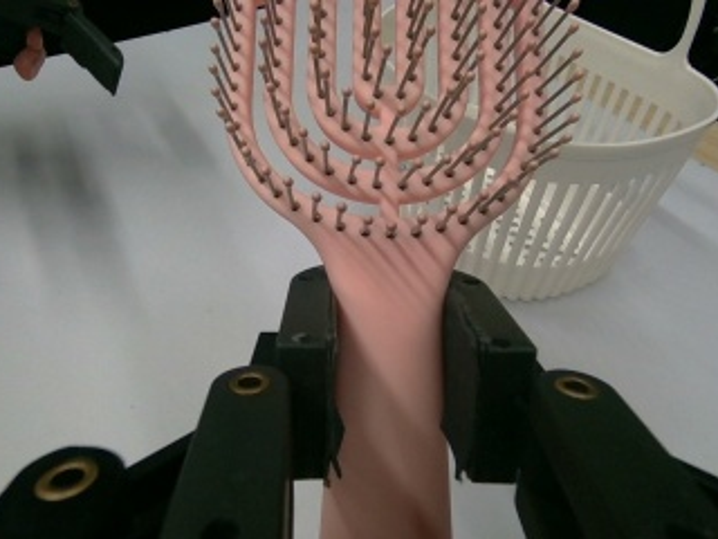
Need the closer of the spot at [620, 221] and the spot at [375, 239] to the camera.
the spot at [375, 239]
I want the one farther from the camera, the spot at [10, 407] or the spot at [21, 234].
the spot at [21, 234]
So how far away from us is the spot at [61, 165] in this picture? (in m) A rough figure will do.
~0.33 meters
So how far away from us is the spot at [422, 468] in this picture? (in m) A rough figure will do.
~0.09 meters
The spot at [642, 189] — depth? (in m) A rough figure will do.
~0.20 meters
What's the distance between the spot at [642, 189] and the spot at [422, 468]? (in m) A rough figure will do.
~0.17 meters
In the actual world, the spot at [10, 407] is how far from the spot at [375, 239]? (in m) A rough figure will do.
~0.22 meters
